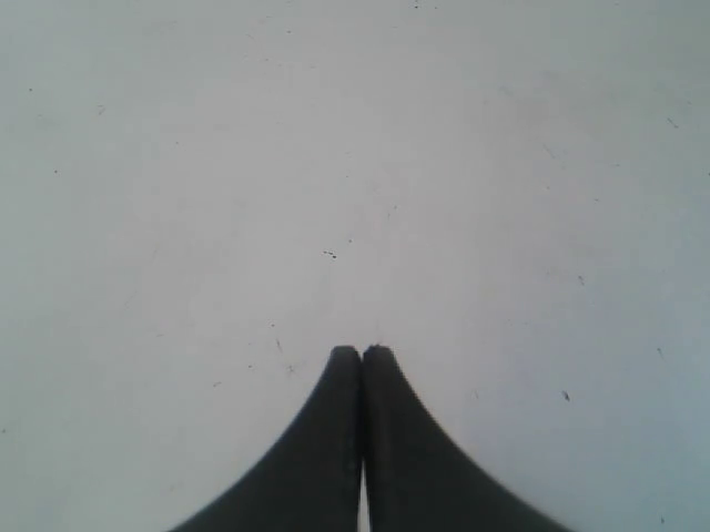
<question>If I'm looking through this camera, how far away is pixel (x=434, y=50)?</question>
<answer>501 mm</answer>
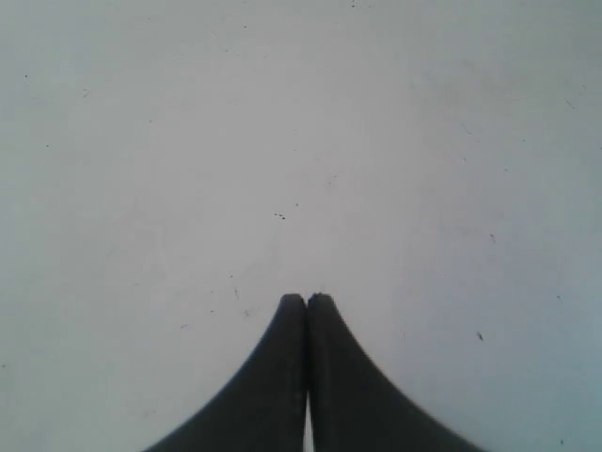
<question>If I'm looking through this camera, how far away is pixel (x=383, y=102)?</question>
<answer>432 mm</answer>
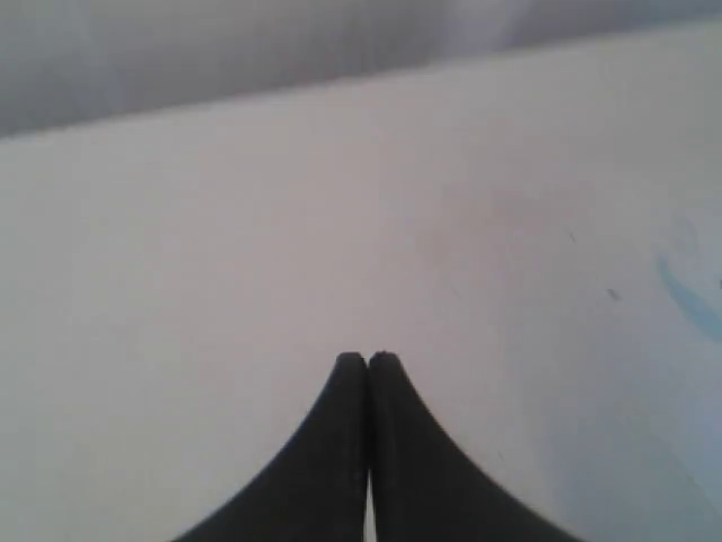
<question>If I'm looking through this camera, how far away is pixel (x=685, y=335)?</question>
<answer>351 mm</answer>
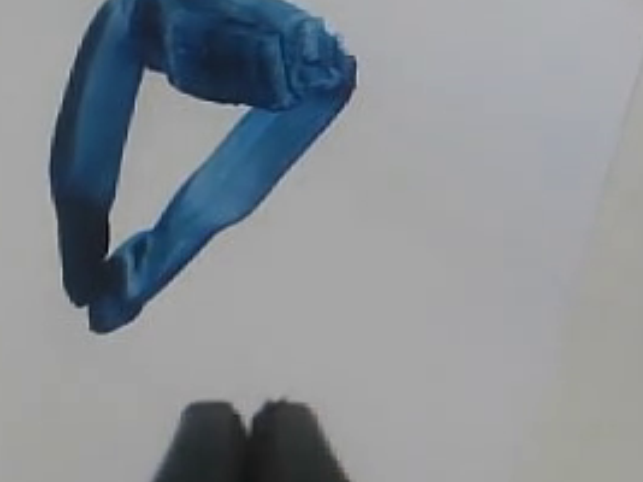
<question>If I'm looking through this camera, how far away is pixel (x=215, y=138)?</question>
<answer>345 mm</answer>
